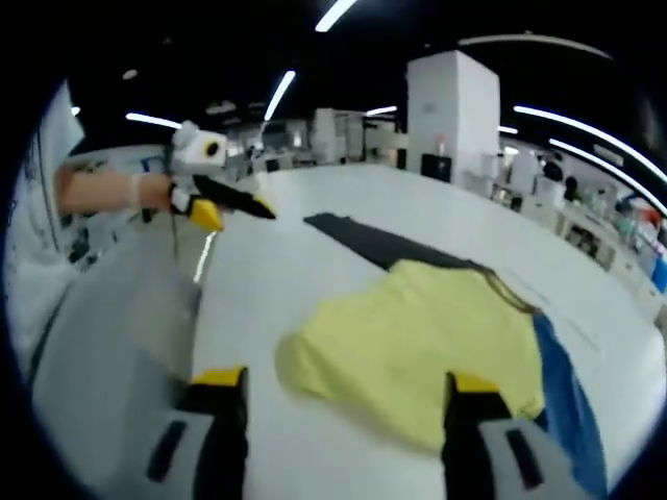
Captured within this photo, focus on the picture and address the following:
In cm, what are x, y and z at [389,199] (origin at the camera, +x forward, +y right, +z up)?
(75.0, 16.7, 25.4)

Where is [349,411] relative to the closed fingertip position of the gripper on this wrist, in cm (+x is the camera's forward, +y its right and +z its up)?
(5.1, -0.5, -8.2)

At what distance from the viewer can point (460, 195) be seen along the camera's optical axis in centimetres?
86.6

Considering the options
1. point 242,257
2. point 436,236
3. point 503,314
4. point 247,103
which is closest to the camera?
point 503,314

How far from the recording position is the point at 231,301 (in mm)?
315

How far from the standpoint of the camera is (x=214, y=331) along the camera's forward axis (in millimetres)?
262

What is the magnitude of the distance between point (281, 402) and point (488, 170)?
2961 millimetres

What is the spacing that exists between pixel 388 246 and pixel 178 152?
42.0 cm

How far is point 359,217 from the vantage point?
1.954 ft

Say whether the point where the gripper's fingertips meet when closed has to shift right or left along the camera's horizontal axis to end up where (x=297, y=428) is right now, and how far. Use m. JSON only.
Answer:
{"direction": "left", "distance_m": 0.054}

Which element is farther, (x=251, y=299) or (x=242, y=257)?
(x=242, y=257)

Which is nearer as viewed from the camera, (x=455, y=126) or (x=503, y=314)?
(x=503, y=314)

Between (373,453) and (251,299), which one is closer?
(373,453)

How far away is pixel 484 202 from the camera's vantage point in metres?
0.794

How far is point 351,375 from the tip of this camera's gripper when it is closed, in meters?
0.057

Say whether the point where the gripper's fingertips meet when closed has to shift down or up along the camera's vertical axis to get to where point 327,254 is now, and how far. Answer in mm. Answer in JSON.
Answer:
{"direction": "up", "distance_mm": 85}

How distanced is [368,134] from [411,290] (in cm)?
588.0

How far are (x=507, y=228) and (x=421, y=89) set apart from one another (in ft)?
9.928

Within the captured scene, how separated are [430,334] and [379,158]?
5.473 meters

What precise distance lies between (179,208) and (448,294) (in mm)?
392

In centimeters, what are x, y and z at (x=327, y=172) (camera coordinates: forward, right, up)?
(132.5, -9.8, 63.5)

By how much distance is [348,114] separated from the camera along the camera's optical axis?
4590mm

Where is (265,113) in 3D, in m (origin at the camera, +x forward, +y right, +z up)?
(4.306, -1.999, 4.040)

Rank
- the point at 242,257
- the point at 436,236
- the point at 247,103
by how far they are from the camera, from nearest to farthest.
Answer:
the point at 242,257 → the point at 436,236 → the point at 247,103

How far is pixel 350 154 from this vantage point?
5.212m

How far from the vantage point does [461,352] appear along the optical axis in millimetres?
218

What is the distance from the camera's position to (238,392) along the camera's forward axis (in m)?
0.076
